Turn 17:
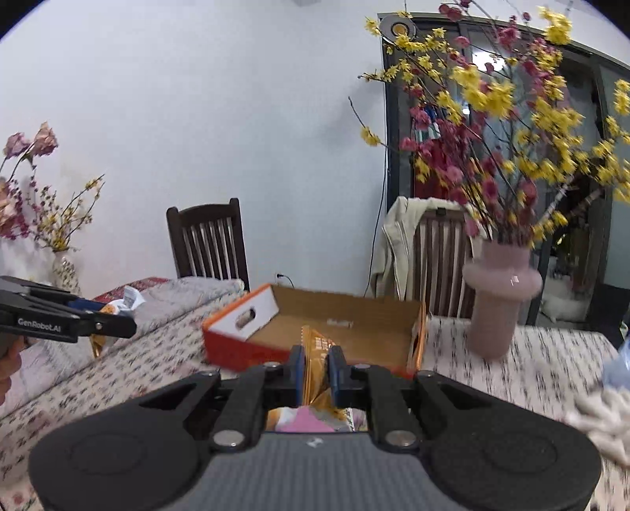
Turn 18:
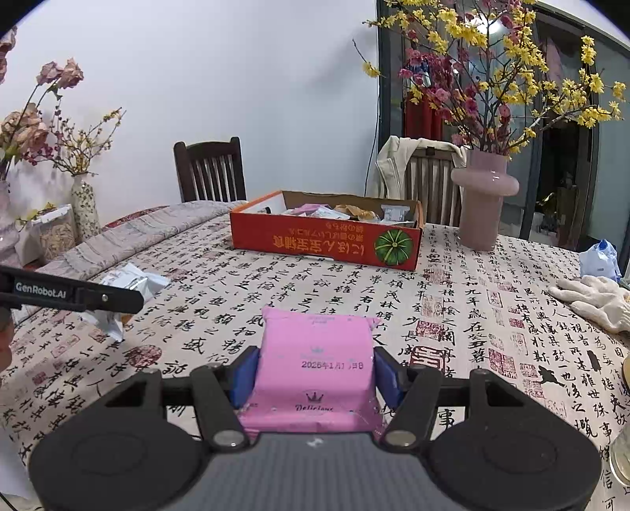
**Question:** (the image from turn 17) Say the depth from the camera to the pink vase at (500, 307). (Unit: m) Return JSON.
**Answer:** {"value_m": 0.399}

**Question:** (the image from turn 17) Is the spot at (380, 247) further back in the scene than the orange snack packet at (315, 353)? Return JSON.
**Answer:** {"value": true}

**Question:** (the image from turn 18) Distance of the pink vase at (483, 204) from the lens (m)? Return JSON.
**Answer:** {"value_m": 0.479}

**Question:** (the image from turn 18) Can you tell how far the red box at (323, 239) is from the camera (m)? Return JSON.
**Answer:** {"value_m": 0.446}

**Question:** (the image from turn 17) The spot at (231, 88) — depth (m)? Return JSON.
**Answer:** {"value_m": 1.100}

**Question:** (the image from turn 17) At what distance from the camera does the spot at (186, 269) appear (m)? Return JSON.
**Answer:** {"value_m": 1.018}

